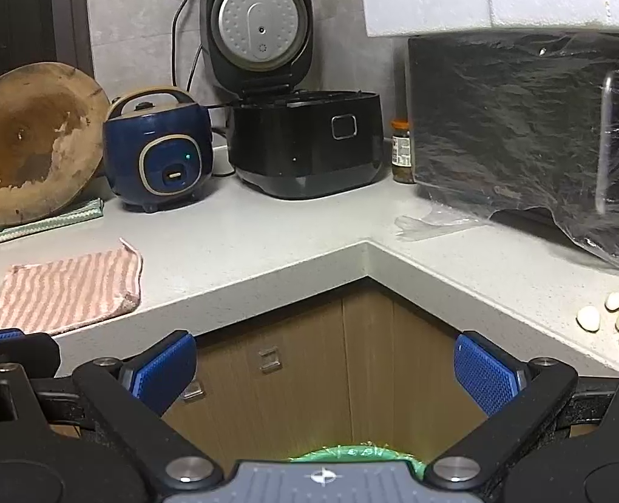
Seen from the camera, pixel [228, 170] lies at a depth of 103.7 centimetres.
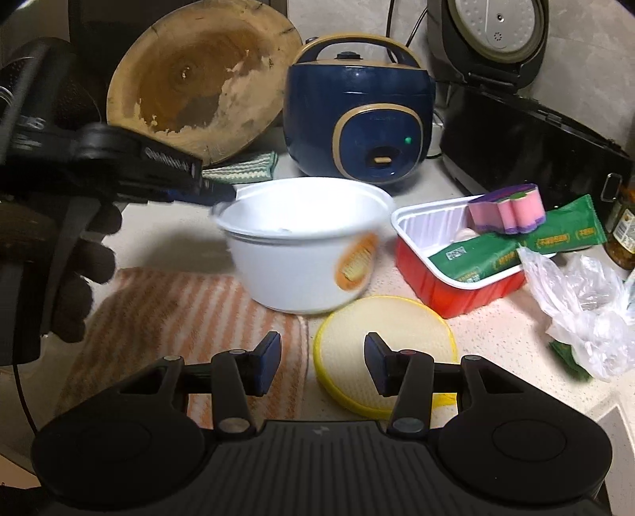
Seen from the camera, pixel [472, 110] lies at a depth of 34.1 centimetres.
